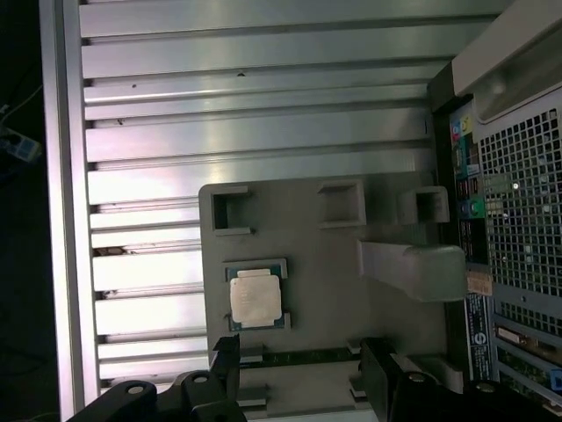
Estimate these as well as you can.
How much greater is the camera distance to the surface at [29, 399] than to the cpu located at [255, 296], in inches? Tell me briefly.
=> 31.1 inches behind.
Taking the surface at [524, 266] as the closer one, how much farther is the tray located at [334, 281], in inches? Tell me briefly.
=> Estimated 3.2 inches.
Which of the surface at [524, 376] and the surface at [122, 207] is at the greater distance from the camera? Answer in a sentence.
=> The farther one is the surface at [122, 207].
I'd like the distance from the camera to the surface at [133, 227]. Measure in inches. Answer in a sentence.
=> That's 12.6 inches.
If you measured straight from the surface at [122, 207] to the cpu located at [255, 296] with a ruler, what would you get, in inches? Tell me briefly.
=> roughly 5.9 inches
Can you tell me whether the surface at [27, 92] or the surface at [312, 107] is closer to the camera? Answer in a sentence.
=> The surface at [312, 107] is closest.
